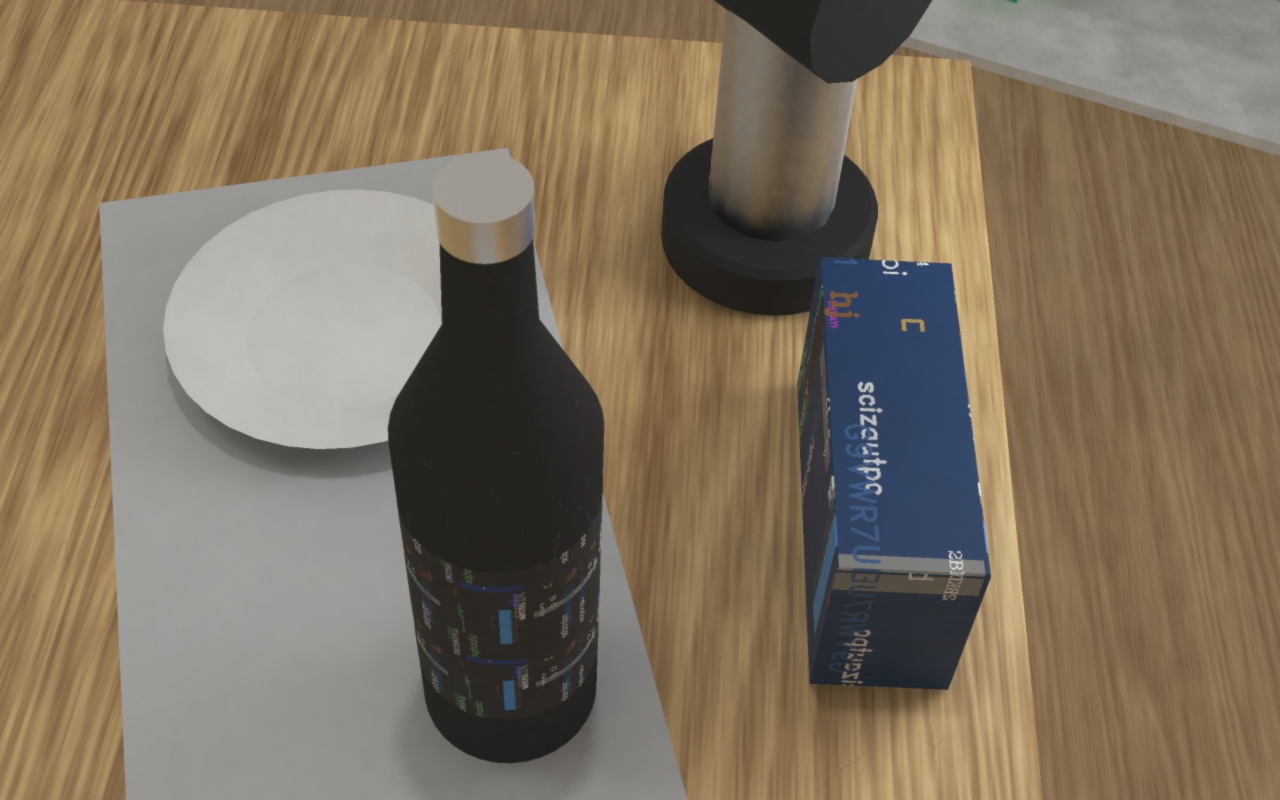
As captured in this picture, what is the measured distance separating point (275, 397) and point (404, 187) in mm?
165

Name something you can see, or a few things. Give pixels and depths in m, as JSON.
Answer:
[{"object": "plate", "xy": [308, 316], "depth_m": 0.835}]

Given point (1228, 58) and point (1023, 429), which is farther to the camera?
point (1228, 58)

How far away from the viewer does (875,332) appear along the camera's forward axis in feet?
2.368

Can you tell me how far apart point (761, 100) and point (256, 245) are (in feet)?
0.919

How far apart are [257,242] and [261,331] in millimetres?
54

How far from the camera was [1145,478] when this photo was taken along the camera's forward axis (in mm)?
1577

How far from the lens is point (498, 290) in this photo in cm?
48.9

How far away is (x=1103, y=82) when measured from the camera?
75.87 inches

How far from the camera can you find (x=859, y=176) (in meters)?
0.872

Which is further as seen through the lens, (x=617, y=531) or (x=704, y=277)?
(x=704, y=277)

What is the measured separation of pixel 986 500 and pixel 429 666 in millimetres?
292

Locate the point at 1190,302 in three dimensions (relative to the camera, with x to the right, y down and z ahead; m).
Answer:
(0.592, -0.105, 1.727)

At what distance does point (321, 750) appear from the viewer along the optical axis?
686 millimetres

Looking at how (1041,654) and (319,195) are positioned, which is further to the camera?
(1041,654)

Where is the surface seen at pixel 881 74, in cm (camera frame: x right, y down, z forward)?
(14.7, -19.9, 98.1)

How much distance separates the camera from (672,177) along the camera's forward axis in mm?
868

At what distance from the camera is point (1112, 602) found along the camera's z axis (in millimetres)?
1486
